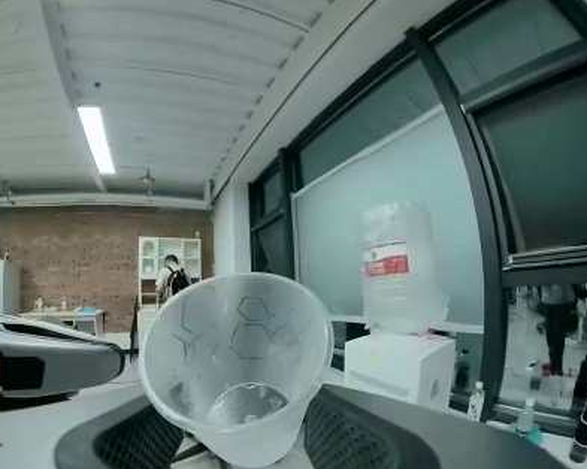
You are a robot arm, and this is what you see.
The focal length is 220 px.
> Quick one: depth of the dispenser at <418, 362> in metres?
0.54 metres
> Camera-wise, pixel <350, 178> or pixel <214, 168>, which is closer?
Pixel <350, 178>
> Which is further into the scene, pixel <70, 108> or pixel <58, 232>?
Pixel <58, 232>
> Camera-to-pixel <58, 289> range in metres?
2.17 metres
